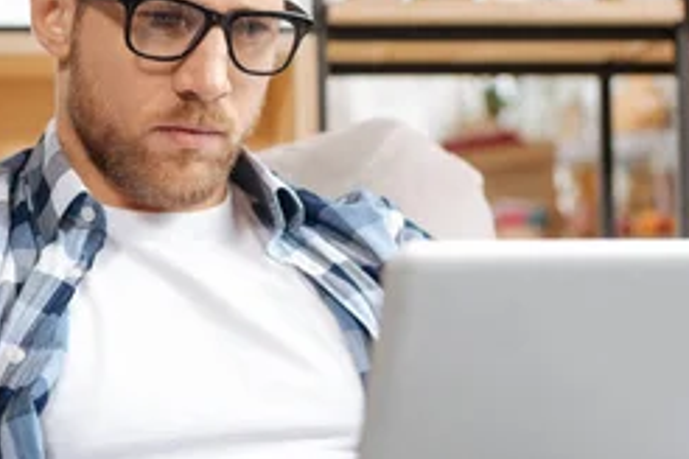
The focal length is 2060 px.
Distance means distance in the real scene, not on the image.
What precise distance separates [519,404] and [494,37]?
193 cm

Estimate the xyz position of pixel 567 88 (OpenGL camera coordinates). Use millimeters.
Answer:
(486, 308, -4529)

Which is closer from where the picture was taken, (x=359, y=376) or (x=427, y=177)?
(x=359, y=376)

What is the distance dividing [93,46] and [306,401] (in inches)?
12.2

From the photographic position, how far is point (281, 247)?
1531 mm

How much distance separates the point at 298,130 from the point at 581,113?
1711 millimetres

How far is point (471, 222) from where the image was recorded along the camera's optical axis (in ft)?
5.89

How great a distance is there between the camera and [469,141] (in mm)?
4035

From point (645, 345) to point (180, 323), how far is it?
58 centimetres

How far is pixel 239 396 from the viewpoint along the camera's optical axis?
4.55ft

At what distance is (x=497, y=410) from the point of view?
0.89 meters

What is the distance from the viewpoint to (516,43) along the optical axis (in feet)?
9.28

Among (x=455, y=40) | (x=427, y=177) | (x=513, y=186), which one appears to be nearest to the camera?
(x=427, y=177)

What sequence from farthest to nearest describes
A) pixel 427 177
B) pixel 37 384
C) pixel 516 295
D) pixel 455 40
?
1. pixel 455 40
2. pixel 427 177
3. pixel 37 384
4. pixel 516 295

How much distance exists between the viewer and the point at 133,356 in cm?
139

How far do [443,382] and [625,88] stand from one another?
328cm

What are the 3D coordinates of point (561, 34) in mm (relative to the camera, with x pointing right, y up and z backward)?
(295, 264, -2818)

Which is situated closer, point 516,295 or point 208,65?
point 516,295

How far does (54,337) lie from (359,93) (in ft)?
10.3

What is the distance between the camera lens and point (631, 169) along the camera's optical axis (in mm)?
4074

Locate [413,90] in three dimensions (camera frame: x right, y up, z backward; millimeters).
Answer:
(148, 299, -4471)

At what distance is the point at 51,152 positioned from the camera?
150 cm

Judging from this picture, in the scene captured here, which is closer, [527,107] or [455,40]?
[455,40]
